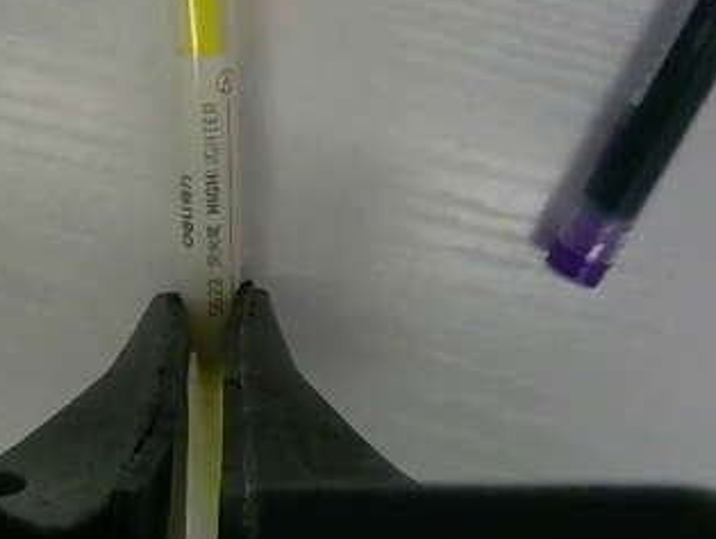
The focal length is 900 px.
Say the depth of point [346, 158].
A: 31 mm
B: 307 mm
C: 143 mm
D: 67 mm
C
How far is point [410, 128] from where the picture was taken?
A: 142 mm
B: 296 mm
A
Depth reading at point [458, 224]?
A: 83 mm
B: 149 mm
B
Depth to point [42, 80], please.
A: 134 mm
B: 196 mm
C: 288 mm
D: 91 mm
A
